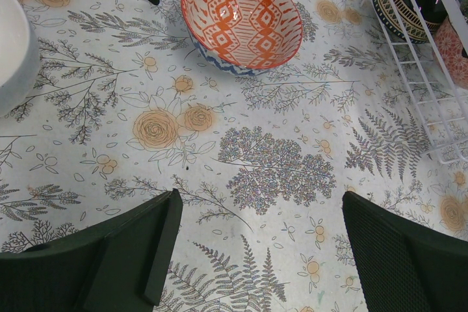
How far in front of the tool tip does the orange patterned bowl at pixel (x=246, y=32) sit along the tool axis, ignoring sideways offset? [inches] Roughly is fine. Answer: 9
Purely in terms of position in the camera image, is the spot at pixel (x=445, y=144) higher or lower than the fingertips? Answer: higher
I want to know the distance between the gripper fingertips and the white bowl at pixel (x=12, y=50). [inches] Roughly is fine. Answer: 7
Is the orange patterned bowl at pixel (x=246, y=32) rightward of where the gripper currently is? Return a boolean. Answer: false
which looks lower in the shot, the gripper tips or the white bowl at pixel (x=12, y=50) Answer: the gripper tips
